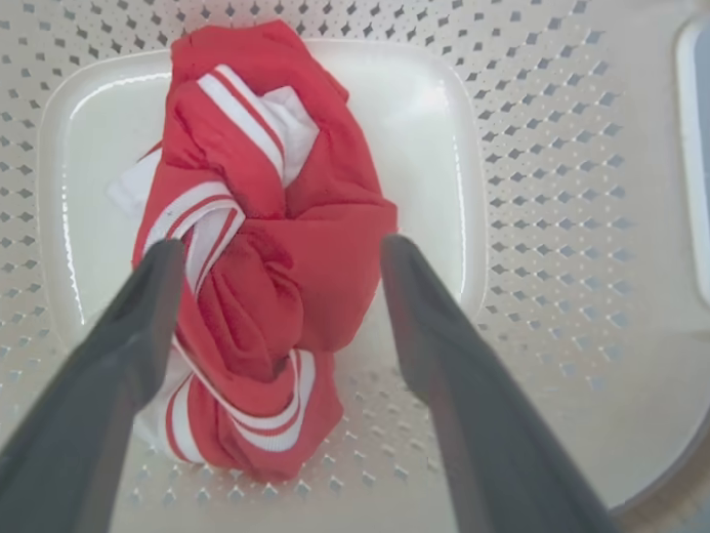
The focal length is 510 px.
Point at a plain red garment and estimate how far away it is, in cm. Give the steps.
Location: (281, 280)
Opposite edges: (223, 466), (302, 42)
Span in pixels = √((302 - 223)² + (466 - 42)²) = 431 px
Actual span ≈ 21.2 cm
Distance = focal length × actual span / span in pixels = 510 × 21.2 / 431 = 25.1 cm
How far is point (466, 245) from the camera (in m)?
0.31
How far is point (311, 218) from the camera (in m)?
0.27
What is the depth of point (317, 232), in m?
0.26
